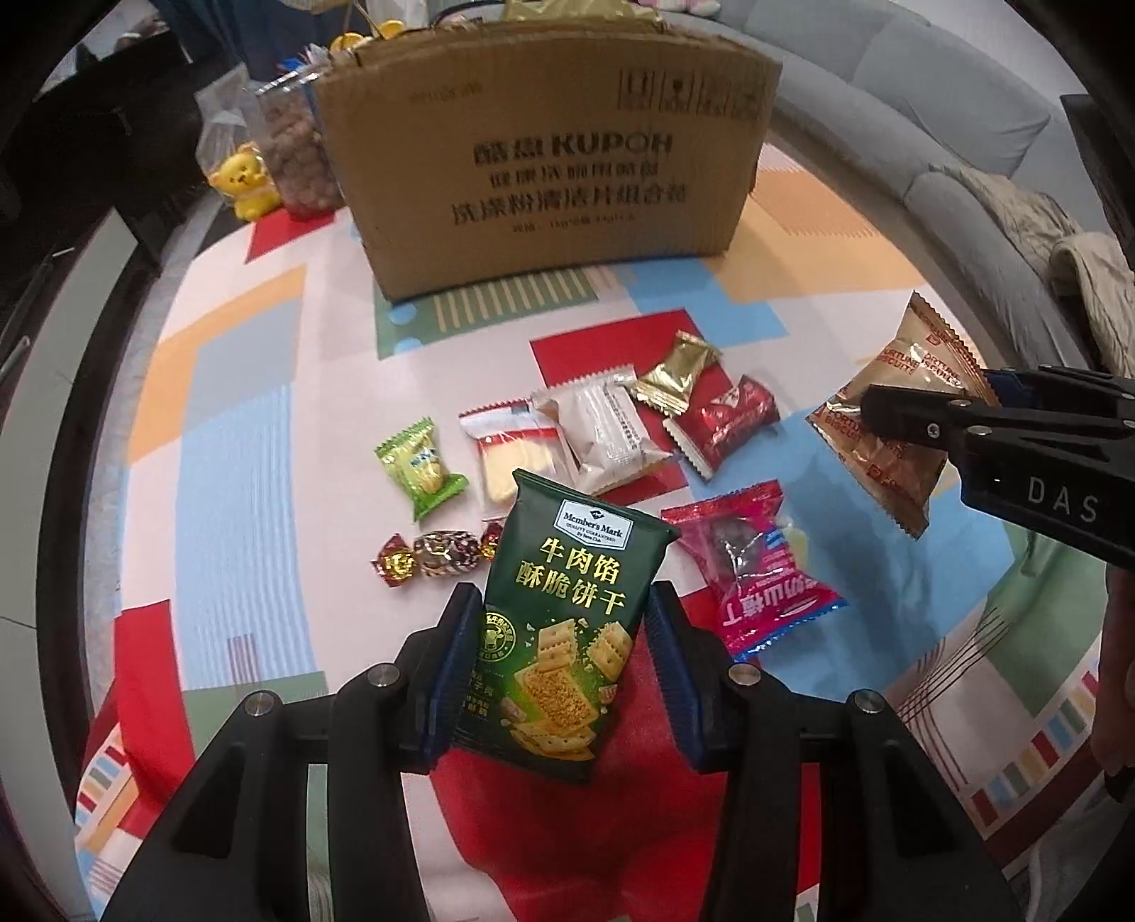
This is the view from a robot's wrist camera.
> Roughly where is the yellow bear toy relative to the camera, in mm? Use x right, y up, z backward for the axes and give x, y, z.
(-312, 301, -263)
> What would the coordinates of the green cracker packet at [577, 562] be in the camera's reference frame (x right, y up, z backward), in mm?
(4, -21, -114)
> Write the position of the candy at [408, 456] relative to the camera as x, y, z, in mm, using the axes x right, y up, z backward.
(-70, 12, -189)
